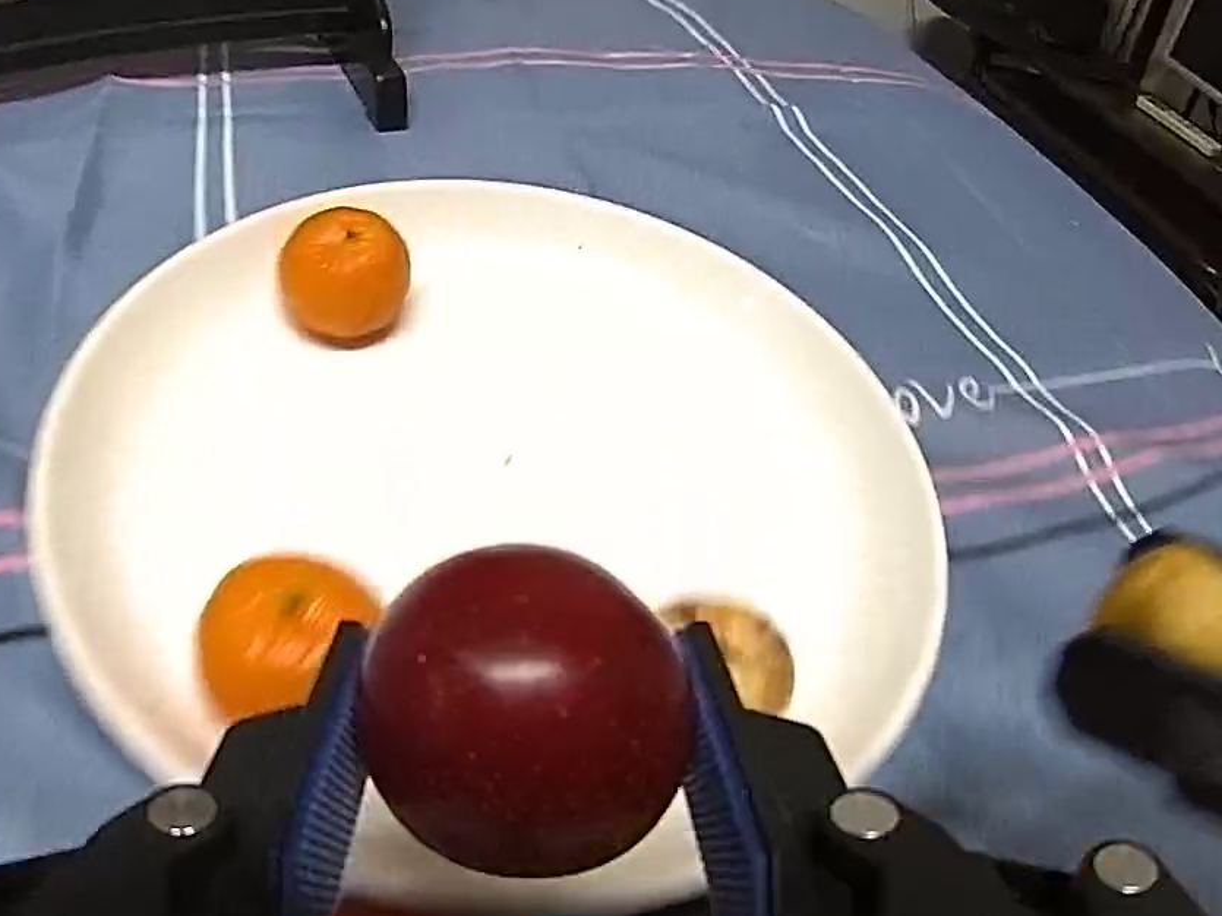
The real width of the red apple seen at (529,707) is roughly 3.8cm.
The range from the camera to the red apple seen at (529,707) is 8.7cm.
